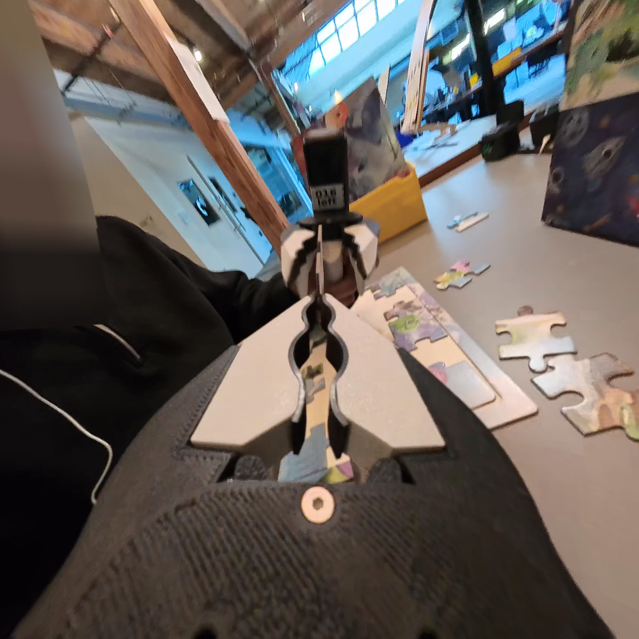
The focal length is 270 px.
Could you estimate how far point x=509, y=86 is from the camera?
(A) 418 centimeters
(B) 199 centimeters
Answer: (A)
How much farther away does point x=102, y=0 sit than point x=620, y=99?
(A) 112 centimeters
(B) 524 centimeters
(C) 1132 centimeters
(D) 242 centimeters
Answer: (D)
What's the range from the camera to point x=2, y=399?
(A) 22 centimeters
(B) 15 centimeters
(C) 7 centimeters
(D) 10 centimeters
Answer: (A)
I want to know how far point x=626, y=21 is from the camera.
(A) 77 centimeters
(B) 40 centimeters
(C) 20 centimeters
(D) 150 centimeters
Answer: (C)
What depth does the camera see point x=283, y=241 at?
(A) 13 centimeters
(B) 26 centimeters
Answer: (B)
